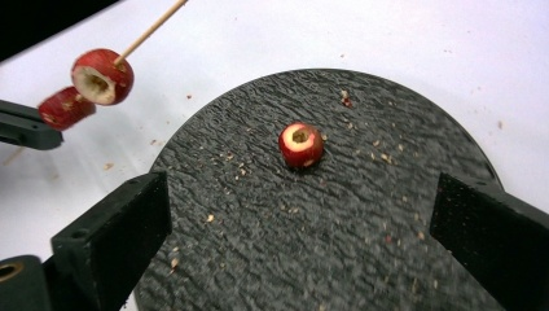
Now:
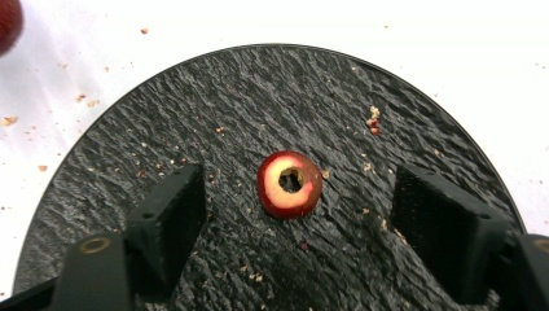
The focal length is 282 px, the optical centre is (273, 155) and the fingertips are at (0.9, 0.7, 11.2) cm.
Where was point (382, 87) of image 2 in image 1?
[345, 79]
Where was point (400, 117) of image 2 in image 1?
[361, 91]
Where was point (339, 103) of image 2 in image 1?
[321, 95]
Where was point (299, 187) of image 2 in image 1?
[306, 139]
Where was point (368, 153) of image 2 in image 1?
[348, 118]
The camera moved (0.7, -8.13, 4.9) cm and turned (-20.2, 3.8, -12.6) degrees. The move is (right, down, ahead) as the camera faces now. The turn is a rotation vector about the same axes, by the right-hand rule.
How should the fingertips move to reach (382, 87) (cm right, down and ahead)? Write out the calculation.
In image 1: (345, 79)
Lens distortion: small
With the camera's turn undone = (345, 79) rotated by (20.2, -3.8, 12.6) degrees = (365, -21)
Disparity in y = -21 - 87 = -108 px
Pixels from centre = -21 - 155 = -176 px
Depth = (focal length × move down - pixels from centre × move ahead) / disparity = (282 × (-8.13) - (-176) × 4.9) / (-108) = (-2292.66 - (-862.4)) / (-108) = -1430.26 / (-108) = 13.2 cm
Right of the camera = (x - centre x) × depth / focal length = (382 - 273) × 13.2 / 282 = 5.1 cm
Down from the camera = (y - centre y) × depth / focal length = (87 - 155) × 13.2 / 282 = -3.2 cm
From the fingertips = (right, down, depth) - fingertips = (5.1, -3.2, 13.2) - (0.9, 0.7, 11.2) = (4.2, -3.9, 2.0) cm
Between the fingers? no
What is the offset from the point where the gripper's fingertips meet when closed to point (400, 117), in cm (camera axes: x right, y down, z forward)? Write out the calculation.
In image 1: (361, 91)
Lens distortion: small
With the camera's turn undone = (361, 91) rotated by (20.2, -3.8, 12.6) degrees = (377, -1)
Disparity in y = -1 - 117 = -118 px
Pixels from centre = -1 - 155 = -156 px
Depth = (focal length × move down - pixels from centre × move ahead) / disparity = (282 × (-8.13) - (-156) × 4.9) / (-118) = (-2292.66 - (-764.4)) / (-118) = -1528.26 / (-118) = 13.0 cm
Right of the camera = (x - centre x) × depth / focal length = (400 - 273) × 13.0 / 282 = 5.9 cm
Down from the camera = (y - centre y) × depth / focal length = (117 - 155) × 13.0 / 282 = -1.8 cm
From the fingertips = (right, down, depth) - fingertips = (5.9, -1.8, 13.0) - (0.9, 0.7, 11.2) = (5.0, -2.5, 1.8) cm
Between the fingers? no
